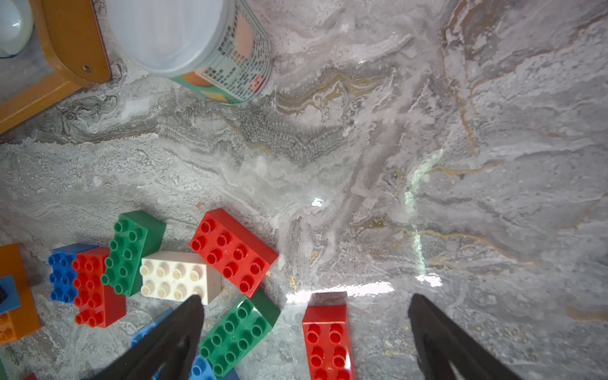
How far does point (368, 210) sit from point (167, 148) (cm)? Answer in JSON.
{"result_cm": 18.1}
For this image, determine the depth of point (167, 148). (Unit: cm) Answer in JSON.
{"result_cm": 19.3}
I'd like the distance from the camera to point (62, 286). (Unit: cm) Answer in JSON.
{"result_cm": 20.6}
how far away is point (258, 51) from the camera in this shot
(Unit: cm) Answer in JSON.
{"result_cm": 14.2}
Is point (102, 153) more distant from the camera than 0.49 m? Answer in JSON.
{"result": false}
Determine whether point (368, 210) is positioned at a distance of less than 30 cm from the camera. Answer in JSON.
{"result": true}
